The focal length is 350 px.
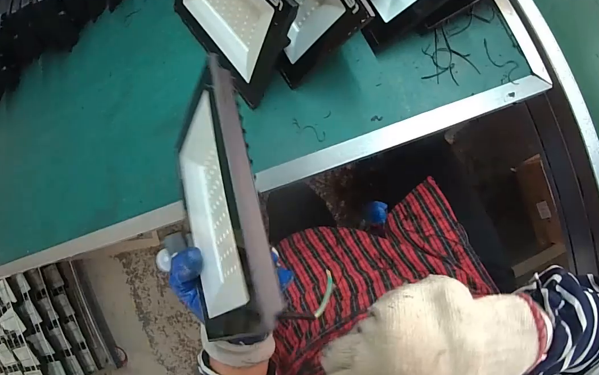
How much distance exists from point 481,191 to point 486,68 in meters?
0.813

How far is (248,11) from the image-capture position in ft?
0.970

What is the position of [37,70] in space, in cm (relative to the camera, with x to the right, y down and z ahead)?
(-43.5, -18.7, 43.7)

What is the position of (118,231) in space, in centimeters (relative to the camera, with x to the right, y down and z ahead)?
(-21.4, 5.5, 37.5)

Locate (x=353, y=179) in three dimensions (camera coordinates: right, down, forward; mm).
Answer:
(171, -24, 1102)

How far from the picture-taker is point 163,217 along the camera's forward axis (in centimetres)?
36.6

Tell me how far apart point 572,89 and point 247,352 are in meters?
0.435

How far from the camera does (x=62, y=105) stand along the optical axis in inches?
16.28

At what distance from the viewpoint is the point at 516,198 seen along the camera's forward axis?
94.8 centimetres

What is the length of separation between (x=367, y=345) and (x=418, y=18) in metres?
0.284

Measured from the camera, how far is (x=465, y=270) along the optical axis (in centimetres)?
39.5

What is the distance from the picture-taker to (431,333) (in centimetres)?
17.8

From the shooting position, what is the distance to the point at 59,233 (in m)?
0.401

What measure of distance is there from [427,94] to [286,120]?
143mm

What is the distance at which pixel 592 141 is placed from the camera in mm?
284

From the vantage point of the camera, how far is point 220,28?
33.8cm
